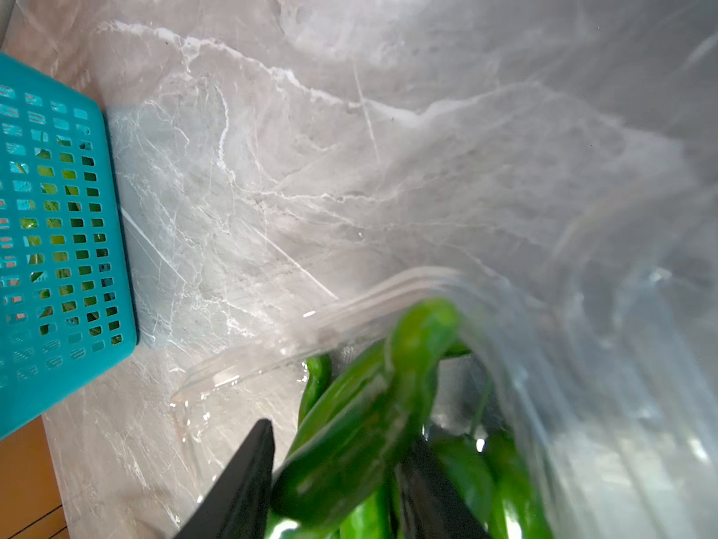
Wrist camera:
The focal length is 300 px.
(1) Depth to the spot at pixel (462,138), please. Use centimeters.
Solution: That's 10.9cm.
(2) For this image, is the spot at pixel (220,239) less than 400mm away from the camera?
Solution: Yes
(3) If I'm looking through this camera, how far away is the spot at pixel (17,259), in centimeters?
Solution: The spot at pixel (17,259) sits about 16.4cm away.
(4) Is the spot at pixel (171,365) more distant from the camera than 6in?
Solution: Yes
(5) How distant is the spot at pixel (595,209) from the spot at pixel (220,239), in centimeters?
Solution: 17.5cm
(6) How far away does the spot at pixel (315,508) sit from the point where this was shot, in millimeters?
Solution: It's about 76mm away.
